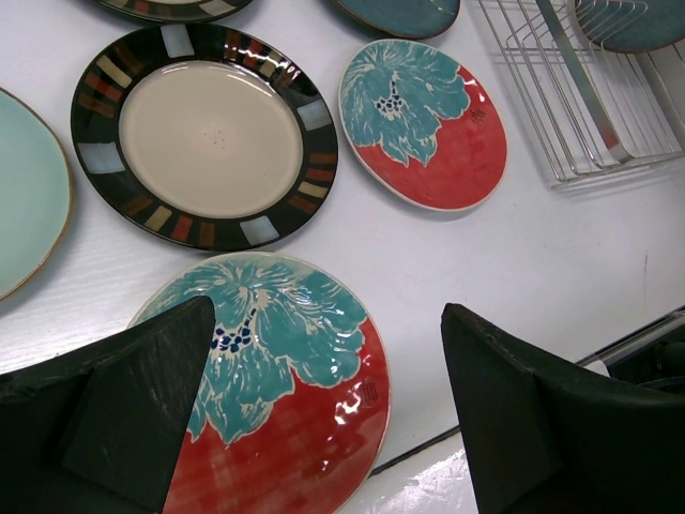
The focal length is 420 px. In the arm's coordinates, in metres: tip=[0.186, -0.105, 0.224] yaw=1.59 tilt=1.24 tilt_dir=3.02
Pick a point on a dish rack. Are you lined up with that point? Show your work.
Dish rack: pixel (600, 122)
Spot straight below the gripper: (236, 361)
Error right in the picture ~ 0.349 m
Error up in the picture ~ 0.258 m
Picture right, in the arm's axes = (cos(yaw), sin(yaw)) = (cos(1.59), sin(1.59)) = (-0.019, 1.000)
Picture up, in the arm's axes = (-sin(yaw), cos(yaw)) = (-1.000, -0.019)
Move = error right * picture right + error up * picture up = 0.349 * (-0.019, 1.000) + 0.258 * (-1.000, -0.019) = (-0.265, 0.344) m
Target = tip + move = (0.186, -0.105) + (-0.265, 0.344) = (-0.079, 0.239) m
Distance to move = sqrt((-0.265)**2 + 0.344**2) = 0.434 m
Lined up (within 0.02 m)? 0.434 >= 0.02, so no
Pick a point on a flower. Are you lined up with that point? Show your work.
Flower: pixel (400, 86)
Spot straight below the gripper: (236, 361)
Error right in the picture ~ 0.155 m
Error up in the picture ~ 0.314 m
Picture right, in the arm's axes = (cos(yaw), sin(yaw)) = (cos(1.59), sin(1.59)) = (-0.019, 1.000)
Picture up, in the arm's axes = (-sin(yaw), cos(yaw)) = (-1.000, -0.019)
Move = error right * picture right + error up * picture up = 0.155 * (-0.019, 1.000) + 0.314 * (-1.000, -0.019) = (-0.317, 0.149) m
Target = tip + move = (0.186, -0.105) + (-0.317, 0.149) = (-0.131, 0.044) m
Distance to move = sqrt((-0.317)**2 + 0.149**2) = 0.350 m
Lined up (within 0.02 m)? 0.350 >= 0.02, so no
